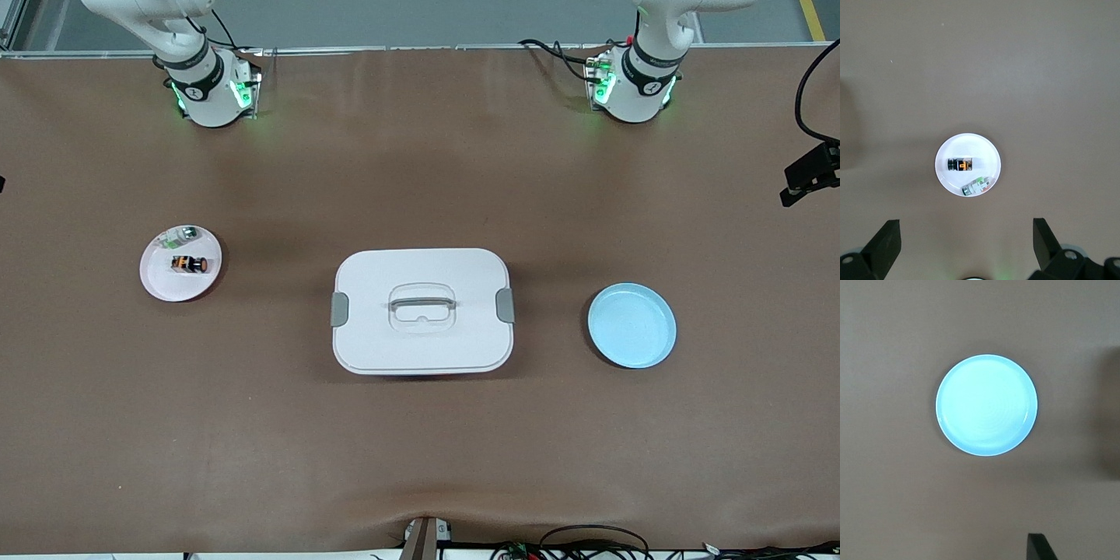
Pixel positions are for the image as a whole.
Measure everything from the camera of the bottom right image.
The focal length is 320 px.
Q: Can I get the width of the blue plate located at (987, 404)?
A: 18.7 cm
